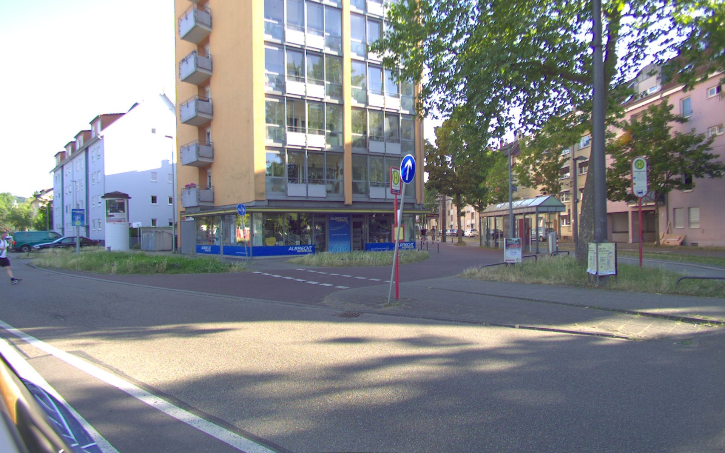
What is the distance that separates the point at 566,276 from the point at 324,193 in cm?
1328

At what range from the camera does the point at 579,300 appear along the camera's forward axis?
8.35 meters

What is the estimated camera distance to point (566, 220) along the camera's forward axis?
146 feet

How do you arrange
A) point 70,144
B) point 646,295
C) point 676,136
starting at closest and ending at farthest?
point 646,295 < point 676,136 < point 70,144

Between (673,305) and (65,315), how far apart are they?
12.2 m

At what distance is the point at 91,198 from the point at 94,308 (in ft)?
155

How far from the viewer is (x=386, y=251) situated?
21.7 meters

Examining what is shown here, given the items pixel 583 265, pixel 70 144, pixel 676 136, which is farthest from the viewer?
pixel 70 144

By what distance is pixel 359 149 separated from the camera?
74.0 feet

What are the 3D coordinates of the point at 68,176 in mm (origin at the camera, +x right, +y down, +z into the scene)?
(-43772, -7164, 57239)

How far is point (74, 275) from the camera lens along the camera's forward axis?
15.5 metres

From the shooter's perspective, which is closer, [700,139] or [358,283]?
[358,283]

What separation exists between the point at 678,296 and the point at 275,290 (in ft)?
33.0

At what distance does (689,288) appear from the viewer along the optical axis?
29.8ft

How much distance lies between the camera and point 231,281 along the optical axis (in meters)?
12.8

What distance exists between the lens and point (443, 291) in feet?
33.3

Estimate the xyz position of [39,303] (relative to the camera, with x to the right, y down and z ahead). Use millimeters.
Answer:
(-7382, 1773, 8754)

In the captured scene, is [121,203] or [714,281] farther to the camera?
[121,203]

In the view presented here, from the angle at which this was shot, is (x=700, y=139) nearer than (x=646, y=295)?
No

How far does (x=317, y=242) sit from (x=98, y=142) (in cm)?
3487

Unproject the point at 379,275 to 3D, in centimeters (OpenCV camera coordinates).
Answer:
(82, 178, 1360)

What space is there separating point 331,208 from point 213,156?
8731 mm

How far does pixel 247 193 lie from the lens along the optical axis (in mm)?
21152
